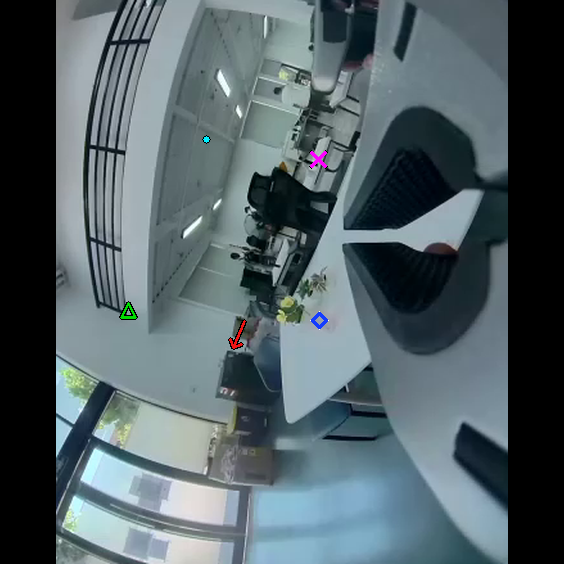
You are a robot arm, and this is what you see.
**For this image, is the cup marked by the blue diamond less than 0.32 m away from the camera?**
no

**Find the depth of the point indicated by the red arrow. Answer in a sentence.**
The point indicated by the red arrow has a depth from the camera of 3.87 m.

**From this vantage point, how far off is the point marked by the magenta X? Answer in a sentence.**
From the look of it, the point marked by the magenta X is 1.98 m from the camera.

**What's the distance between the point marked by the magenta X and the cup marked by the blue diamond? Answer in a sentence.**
Taking depth into account, the point marked by the magenta X and the cup marked by the blue diamond are 1.99 m apart.

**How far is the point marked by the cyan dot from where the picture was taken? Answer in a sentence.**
The scene depth at the point marked by the cyan dot is 3.30 m.

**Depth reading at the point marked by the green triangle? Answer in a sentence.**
The point marked by the green triangle appears at a camera distance of 2.94 m.

